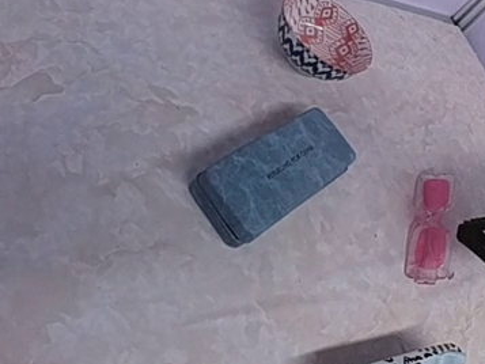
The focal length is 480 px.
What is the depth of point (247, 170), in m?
0.382
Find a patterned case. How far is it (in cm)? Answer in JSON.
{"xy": [247, 190], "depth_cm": 37.3}
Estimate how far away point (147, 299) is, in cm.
33.4
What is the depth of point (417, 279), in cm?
44.4
